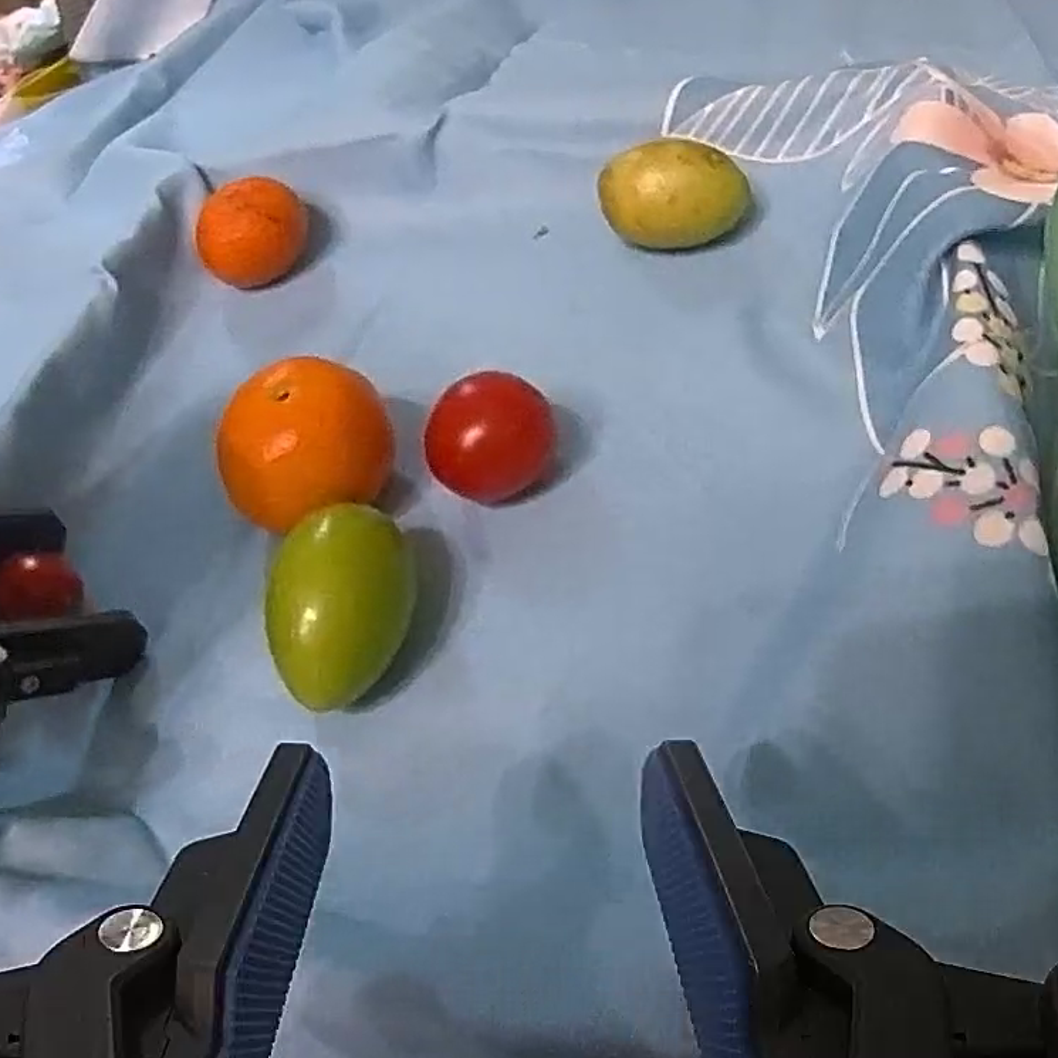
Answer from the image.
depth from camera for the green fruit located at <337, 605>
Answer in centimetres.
Approximately 17.9 cm.
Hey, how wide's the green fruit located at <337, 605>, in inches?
The green fruit located at <337, 605>: about 1.3 in.
